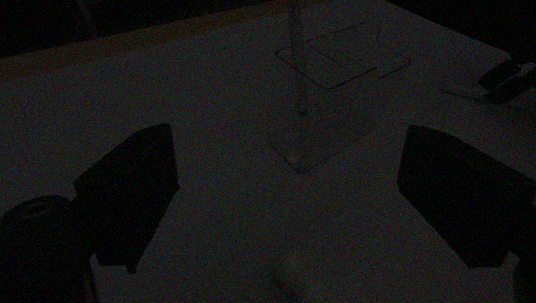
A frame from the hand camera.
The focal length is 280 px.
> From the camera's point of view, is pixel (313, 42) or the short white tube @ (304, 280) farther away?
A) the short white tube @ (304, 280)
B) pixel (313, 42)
B
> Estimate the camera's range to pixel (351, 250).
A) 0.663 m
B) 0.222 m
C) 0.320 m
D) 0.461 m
B
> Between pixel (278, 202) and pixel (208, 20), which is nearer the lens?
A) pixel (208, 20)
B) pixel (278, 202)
B
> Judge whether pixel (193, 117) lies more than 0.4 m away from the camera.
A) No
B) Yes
A
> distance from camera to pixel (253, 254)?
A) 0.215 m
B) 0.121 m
A
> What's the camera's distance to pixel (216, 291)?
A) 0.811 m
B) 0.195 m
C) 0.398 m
B
